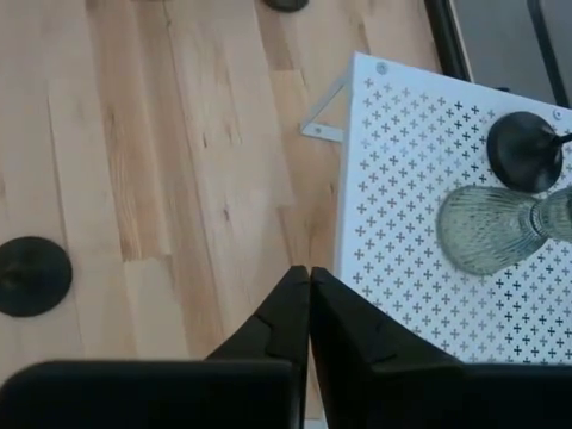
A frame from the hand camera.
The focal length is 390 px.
Operator: Along the camera's viewing axis, how much farther is pixel (522, 57) than pixel (543, 118)?
[1] 153.0 inches
[2] 108.8 inches
[3] 77.4 inches
[4] 55.1 inches
Robot: [4] 55.1 inches
Operator: At what distance from the camera does pixel (549, 187) appear?
[1] 6.1 inches
[2] 3.0 inches
[3] 12.5 inches
[4] 25.6 inches
Robot: [3] 12.5 inches
Operator: what's the real distance pixel (549, 187) to pixel (119, 223)
[1] 32.9 inches
[2] 21.9 inches
[3] 14.5 inches
Robot: [3] 14.5 inches
Operator: Which sits further from the lens, pixel (242, 155) or pixel (532, 153)?
[1] pixel (242, 155)
[2] pixel (532, 153)
Robot: [1] pixel (242, 155)
